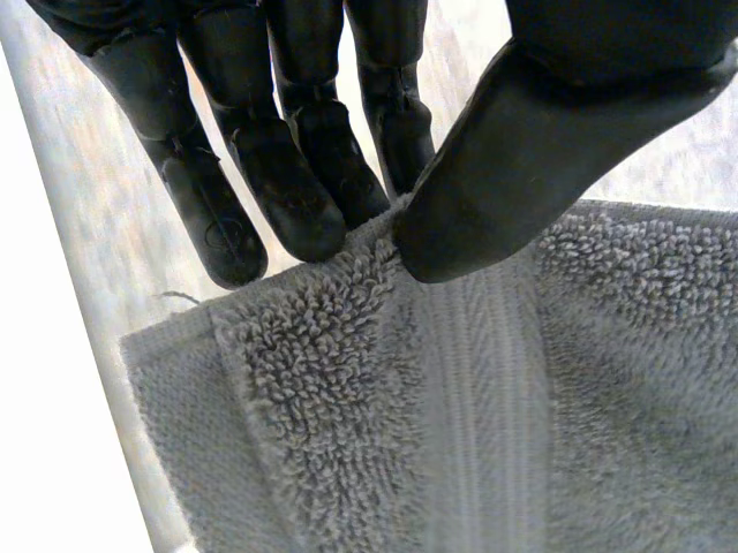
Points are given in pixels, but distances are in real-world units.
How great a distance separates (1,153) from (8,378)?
26.3 cm

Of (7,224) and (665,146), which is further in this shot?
(665,146)

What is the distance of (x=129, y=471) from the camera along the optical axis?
1.833ft

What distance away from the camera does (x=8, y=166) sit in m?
0.532

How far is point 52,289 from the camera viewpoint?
54.1 centimetres

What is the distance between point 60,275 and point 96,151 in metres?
0.165

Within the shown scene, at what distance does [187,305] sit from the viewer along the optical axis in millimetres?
593

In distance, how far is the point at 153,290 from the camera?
584 mm

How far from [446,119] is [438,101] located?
0.095 ft

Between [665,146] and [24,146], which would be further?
[665,146]

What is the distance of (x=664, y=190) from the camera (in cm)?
73.9

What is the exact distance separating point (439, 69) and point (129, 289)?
544mm

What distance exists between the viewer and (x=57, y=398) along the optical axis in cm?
51.7

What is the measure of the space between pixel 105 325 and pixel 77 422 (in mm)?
118

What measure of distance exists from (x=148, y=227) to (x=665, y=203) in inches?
31.16

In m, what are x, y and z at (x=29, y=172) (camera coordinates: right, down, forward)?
(-0.416, -0.132, 0.547)

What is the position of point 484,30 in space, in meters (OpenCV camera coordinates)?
(0.179, -0.390, 0.699)

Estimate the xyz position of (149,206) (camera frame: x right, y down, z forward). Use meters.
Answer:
(-0.288, -0.096, 0.588)

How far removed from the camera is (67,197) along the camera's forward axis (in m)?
0.569

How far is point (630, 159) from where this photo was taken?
0.730 metres
